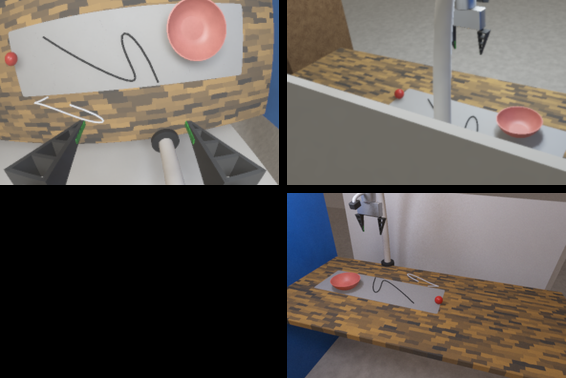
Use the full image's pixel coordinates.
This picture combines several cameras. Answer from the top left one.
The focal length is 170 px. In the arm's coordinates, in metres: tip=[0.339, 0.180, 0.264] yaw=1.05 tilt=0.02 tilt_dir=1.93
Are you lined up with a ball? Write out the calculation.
Ball: at (11, 58)
Spot straight below the gripper: (134, 56)
Gap right in the image ≈ -0.352 m
Gap up in the image ≈ 0.009 m
Image right, in the arm's axes = (cos(yaw), sin(yaw)) = (cos(1.05), sin(1.05)) = (0.498, 0.867)
Image up, in the arm's axes = (-sin(yaw), cos(yaw)) = (-0.867, 0.498)
Move = gap right × image right + gap up × image up = -0.352 × (0.498, 0.867) + 0.009 × (-0.867, 0.498) = (-0.183, -0.301) m
Goal = tip + move = (0.339, 0.180) + (-0.183, -0.301) = (0.156, -0.121) m
Length of the move = √((-0.183)² + (-0.301)²) = 0.352 m
Lined up (within 0.02 m)? 0.352 ≥ 0.02, so no
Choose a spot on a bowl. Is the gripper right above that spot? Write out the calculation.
Bowl: at (196, 28)
Spot straight below the gripper: (134, 56)
Gap right in the image ≈ 0.161 m
Gap up in the image ≈ 0.075 m
Image right, in the arm's axes = (cos(yaw), sin(yaw)) = (cos(1.05), sin(1.05)) = (0.498, 0.867)
Image up, in the arm's axes = (-sin(yaw), cos(yaw)) = (-0.867, 0.498)
Move = gap right × image right + gap up × image up = 0.161 × (0.498, 0.867) + 0.075 × (-0.867, 0.498) = (0.015, 0.177) m
Goal = tip + move = (0.339, 0.180) + (0.015, 0.177) = (0.354, 0.357) m
Length of the move = √(0.015² + 0.177²) = 0.178 m
Lined up (within 0.02 m)? 0.178 ≥ 0.02, so no
